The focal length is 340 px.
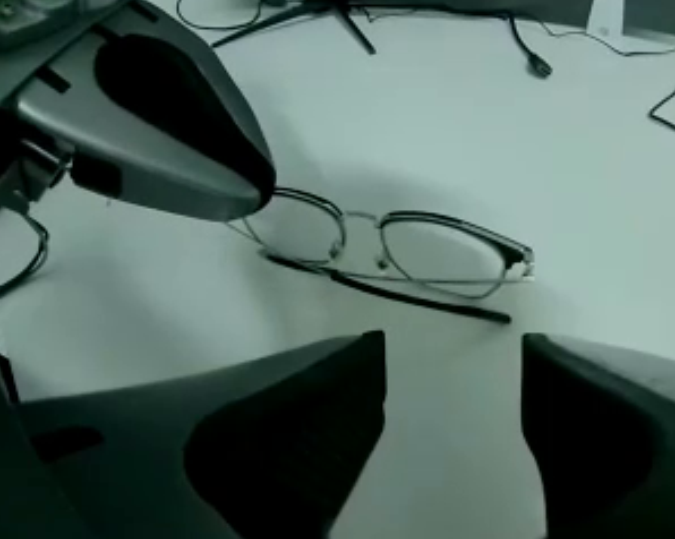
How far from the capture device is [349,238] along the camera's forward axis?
198mm

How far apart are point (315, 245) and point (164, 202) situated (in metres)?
0.088

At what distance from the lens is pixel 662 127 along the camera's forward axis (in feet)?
0.532

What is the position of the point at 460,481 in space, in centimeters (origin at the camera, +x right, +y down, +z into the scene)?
(3.9, 8.0, 11.8)

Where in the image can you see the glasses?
[399,250]

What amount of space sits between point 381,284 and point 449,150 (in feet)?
0.361

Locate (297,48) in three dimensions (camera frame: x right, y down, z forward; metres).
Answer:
(-0.069, -0.285, 0.407)

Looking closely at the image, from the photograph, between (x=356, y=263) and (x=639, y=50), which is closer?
(x=356, y=263)

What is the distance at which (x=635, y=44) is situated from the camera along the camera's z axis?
0.737ft

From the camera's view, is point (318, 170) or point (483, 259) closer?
point (483, 259)

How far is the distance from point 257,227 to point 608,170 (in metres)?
0.227

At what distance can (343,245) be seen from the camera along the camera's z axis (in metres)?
0.197

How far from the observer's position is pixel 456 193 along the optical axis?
192 mm

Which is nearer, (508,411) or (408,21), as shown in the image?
(508,411)

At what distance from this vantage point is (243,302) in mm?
198

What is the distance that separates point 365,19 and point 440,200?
39.8 centimetres

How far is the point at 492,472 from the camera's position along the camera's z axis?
11.6 centimetres

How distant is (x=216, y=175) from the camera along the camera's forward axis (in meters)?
0.136
